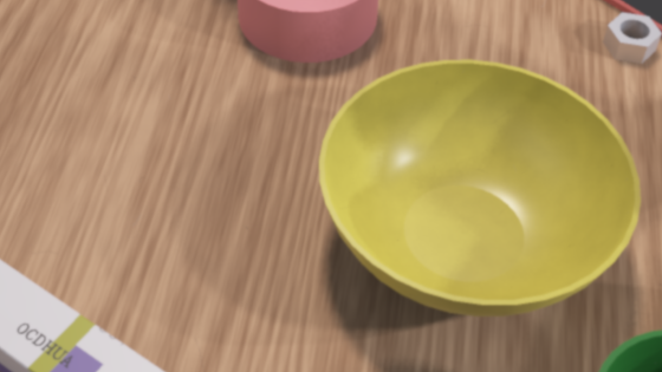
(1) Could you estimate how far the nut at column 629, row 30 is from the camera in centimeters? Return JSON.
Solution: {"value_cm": 74.5}
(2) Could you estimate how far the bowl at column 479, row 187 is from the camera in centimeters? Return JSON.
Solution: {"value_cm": 65.3}
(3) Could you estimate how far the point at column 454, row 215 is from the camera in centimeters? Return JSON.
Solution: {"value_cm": 63.8}
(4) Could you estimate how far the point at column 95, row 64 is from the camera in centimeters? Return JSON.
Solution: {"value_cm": 71.9}
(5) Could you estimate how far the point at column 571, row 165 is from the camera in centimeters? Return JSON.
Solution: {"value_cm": 63.3}
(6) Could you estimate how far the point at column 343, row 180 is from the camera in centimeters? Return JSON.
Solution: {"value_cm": 61.4}
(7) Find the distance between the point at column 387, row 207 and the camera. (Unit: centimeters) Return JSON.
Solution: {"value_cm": 63.7}
